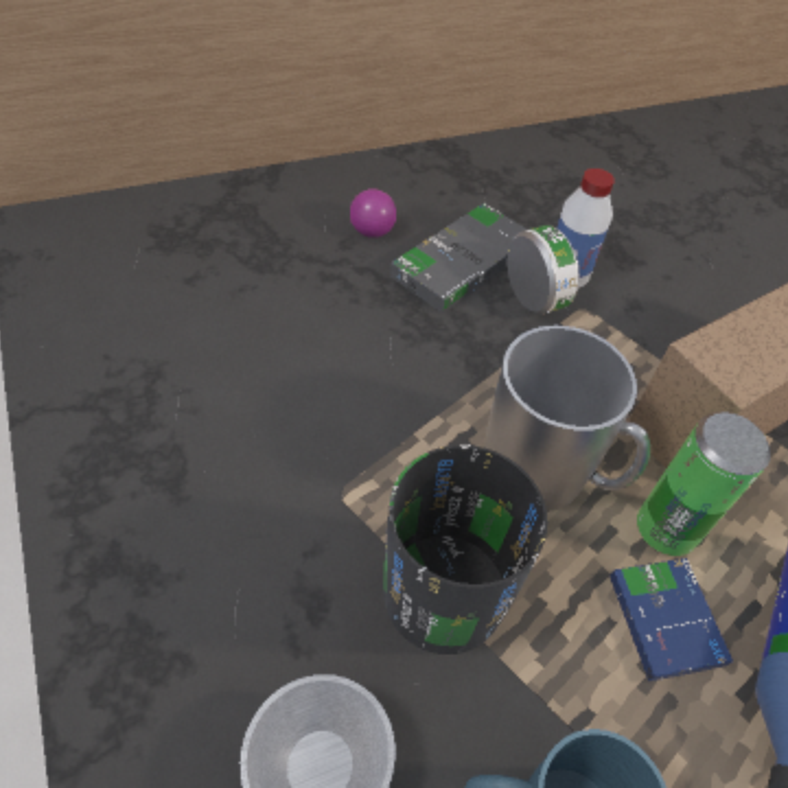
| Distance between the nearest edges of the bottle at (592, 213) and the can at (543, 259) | 19 mm |
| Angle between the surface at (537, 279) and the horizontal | 89 deg |
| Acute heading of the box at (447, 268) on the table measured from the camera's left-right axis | 46 deg |
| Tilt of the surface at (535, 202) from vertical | 90 deg |
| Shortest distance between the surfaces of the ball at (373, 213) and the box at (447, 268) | 39 mm |
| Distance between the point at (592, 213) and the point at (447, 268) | 155 mm |
